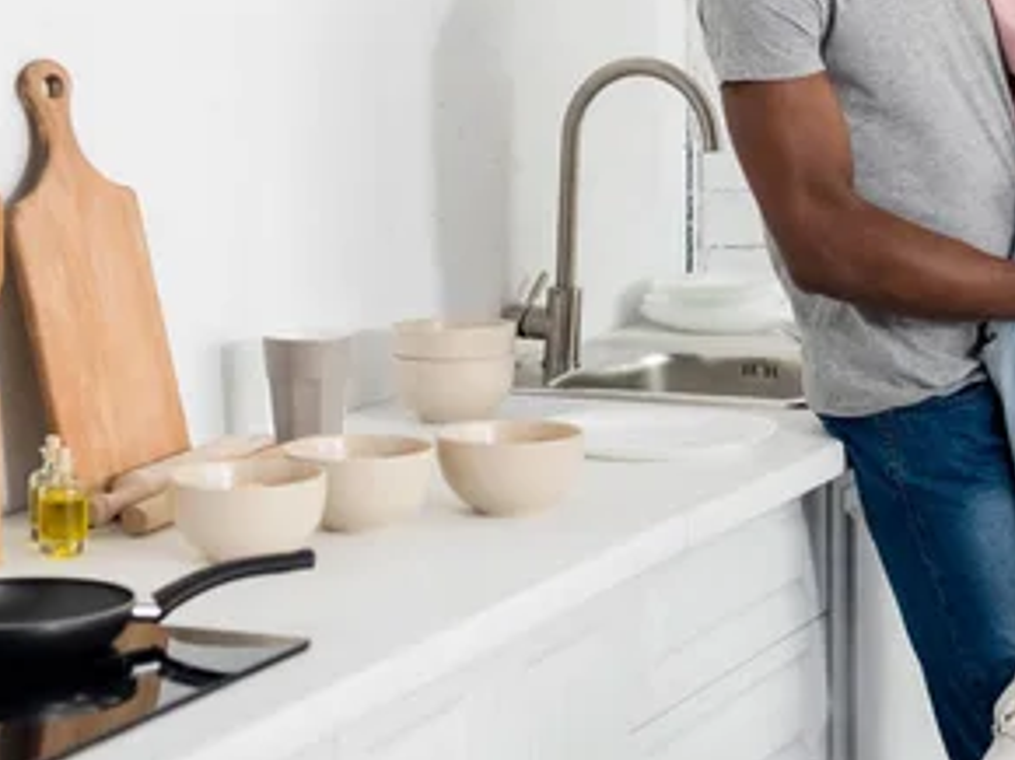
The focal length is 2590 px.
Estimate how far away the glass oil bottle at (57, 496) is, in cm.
214.8
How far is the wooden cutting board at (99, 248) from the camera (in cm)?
233.6
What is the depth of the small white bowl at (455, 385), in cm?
277.9
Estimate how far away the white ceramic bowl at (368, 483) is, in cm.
225.0
